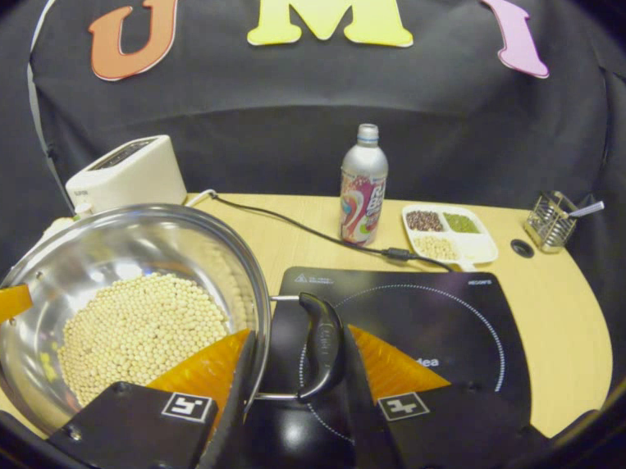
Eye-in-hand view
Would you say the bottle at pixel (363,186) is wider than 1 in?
yes

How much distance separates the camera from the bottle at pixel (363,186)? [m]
Roughly 0.344 m.

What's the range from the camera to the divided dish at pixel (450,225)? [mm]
The divided dish at pixel (450,225) sits about 415 mm away.

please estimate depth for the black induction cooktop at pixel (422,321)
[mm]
Its depth is about 225 mm.

